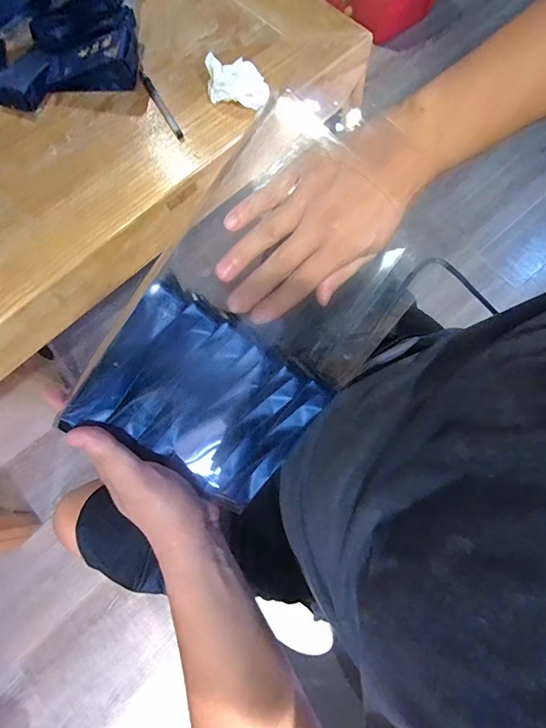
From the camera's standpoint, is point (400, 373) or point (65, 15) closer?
point (400, 373)

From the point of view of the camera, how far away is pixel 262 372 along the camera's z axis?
316 millimetres

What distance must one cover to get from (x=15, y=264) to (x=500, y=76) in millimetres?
544

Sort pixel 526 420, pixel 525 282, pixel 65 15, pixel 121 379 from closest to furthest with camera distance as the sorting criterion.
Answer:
1. pixel 526 420
2. pixel 121 379
3. pixel 65 15
4. pixel 525 282

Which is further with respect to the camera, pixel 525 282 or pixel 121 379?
pixel 525 282

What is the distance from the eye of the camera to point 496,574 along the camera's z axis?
19.1cm

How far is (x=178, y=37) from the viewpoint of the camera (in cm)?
61.7

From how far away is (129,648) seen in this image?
103.9cm

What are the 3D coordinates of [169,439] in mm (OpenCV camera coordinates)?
(-80, 58, 320)

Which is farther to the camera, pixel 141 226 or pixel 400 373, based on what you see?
pixel 141 226

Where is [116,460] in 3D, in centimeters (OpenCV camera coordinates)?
(-10.8, 6.6, 28.6)

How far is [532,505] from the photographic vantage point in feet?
0.638

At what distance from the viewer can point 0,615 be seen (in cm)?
103.6

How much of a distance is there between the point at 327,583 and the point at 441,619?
0.158 m

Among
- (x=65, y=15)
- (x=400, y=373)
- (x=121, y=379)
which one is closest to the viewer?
(x=121, y=379)

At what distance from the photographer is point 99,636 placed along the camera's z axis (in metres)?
1.017

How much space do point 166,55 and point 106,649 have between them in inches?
48.83

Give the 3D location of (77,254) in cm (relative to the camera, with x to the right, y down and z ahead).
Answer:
(-25.1, -14.1, 53.4)

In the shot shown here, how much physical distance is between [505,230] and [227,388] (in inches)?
54.69

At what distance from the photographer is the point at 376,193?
0.966 ft

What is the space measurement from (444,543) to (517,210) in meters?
1.519

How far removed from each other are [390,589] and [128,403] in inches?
8.38

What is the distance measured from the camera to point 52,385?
3.376 feet
